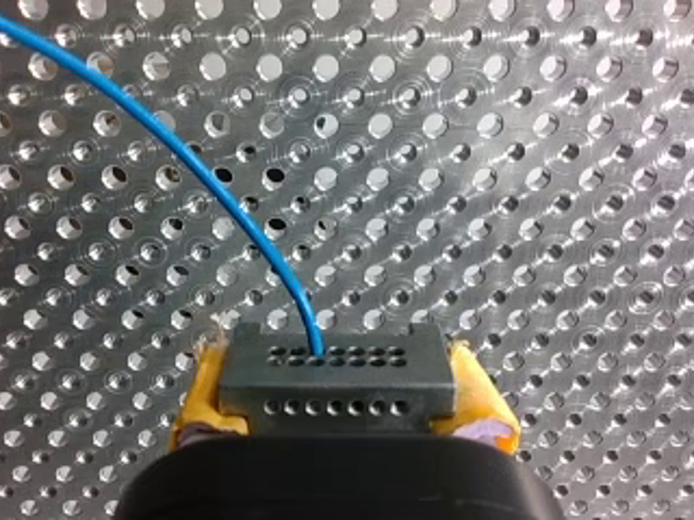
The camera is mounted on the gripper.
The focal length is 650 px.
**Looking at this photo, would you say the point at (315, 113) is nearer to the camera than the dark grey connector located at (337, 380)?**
No.

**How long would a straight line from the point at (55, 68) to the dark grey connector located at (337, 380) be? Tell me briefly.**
Roughly 181mm in a straight line.

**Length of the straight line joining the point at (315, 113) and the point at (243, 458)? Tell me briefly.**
178mm or so.

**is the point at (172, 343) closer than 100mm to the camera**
No.

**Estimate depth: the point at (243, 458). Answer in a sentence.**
Its depth is about 80mm.

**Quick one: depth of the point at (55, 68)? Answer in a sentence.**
Its depth is about 231mm.

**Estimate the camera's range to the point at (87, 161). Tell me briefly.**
Approximately 243mm.

